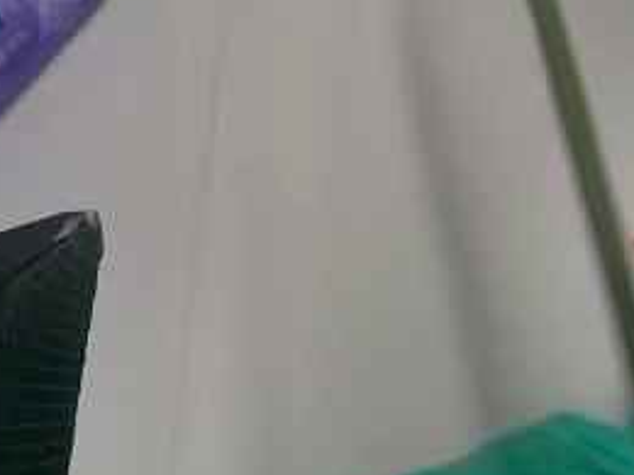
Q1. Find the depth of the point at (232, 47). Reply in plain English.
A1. 15.9 inches, roughly.

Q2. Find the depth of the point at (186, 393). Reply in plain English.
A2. 12.4 inches, roughly.

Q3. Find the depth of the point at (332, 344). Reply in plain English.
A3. 11.9 inches, roughly.

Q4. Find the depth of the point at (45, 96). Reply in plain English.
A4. 17.3 inches, roughly.

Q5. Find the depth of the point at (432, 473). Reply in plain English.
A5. 10.2 inches, roughly.

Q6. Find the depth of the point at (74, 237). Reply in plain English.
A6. 3.8 inches, roughly.

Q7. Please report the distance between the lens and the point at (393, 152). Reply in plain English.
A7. Around 13.2 inches.

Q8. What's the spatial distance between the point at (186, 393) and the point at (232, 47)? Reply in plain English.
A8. About 6.3 inches.

